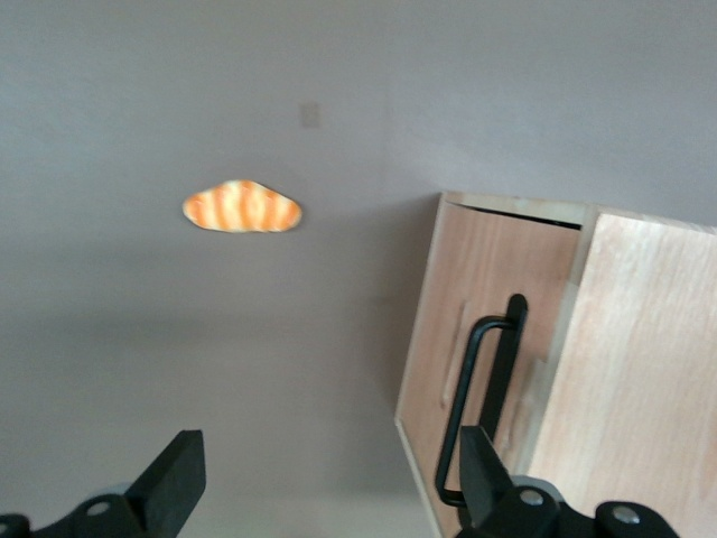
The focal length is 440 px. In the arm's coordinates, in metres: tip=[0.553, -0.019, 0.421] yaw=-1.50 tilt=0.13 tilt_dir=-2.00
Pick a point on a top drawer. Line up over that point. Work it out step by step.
Top drawer: pixel (483, 325)
Going straight down, the gripper lands at: (312, 243)
Gap right in the image ≈ 0.126 m
Gap up in the image ≈ -0.027 m
Image right, in the arm's axes = (cos(yaw), sin(yaw)) = (cos(-1.50), sin(-1.50)) = (0.071, -0.997)
Image up, in the arm's axes = (-sin(yaw), cos(yaw)) = (0.997, 0.071)
Move = gap right · image right + gap up · image up = 0.126 · (0.071, -0.997) + (-0.027) · (0.997, 0.071) = (-0.018, -0.128) m
Target = tip + move = (0.553, -0.019) + (-0.018, -0.128) = (0.535, -0.147) m
Length of the move = √((-0.018)² + (-0.128)²) = 0.129 m
Lined up already (within 0.02 m)? 0.129 ≥ 0.02, so no
